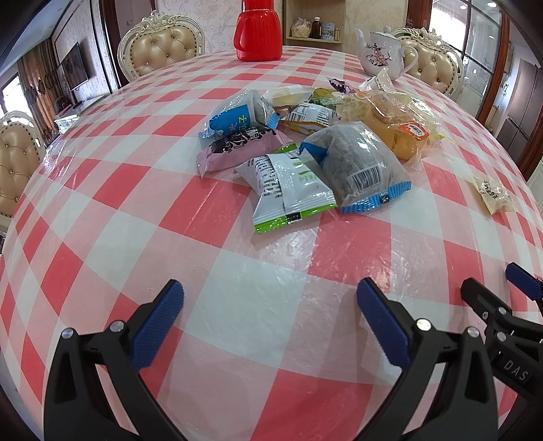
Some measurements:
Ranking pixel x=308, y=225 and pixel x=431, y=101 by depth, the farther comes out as pixel x=431, y=101.
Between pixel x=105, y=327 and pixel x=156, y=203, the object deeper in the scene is pixel x=156, y=203.
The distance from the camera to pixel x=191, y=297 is 0.110 meters.
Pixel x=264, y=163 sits 0.136 meters from the camera.
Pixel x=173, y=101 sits 0.288 meters from the camera.
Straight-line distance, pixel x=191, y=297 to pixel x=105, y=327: 0.070 meters.
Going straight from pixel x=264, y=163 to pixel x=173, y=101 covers 0.280 meters.
